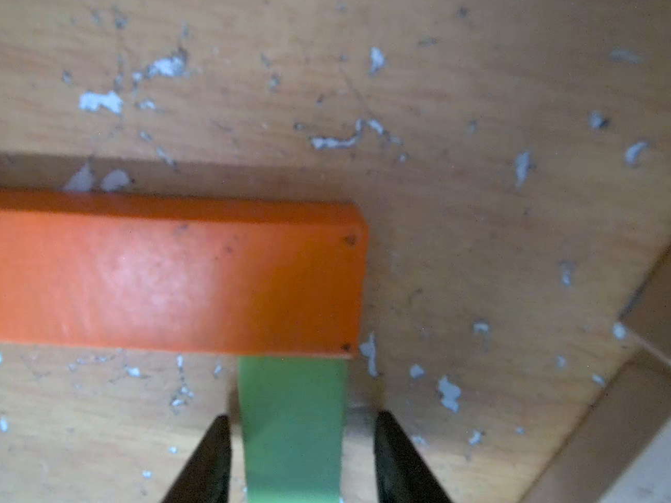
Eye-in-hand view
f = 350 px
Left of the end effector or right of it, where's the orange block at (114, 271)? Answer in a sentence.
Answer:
To bring the tool in line with the orange block at (114, 271), nudge it left.
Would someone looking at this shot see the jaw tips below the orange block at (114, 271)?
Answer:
Yes.
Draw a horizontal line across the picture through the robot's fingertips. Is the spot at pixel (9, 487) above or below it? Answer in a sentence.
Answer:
In the picture, the spot at pixel (9, 487) is below the robot's fingertips.
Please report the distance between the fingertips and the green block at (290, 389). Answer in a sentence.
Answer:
The separation between the fingertips and the green block at (290, 389) measures 22 mm.
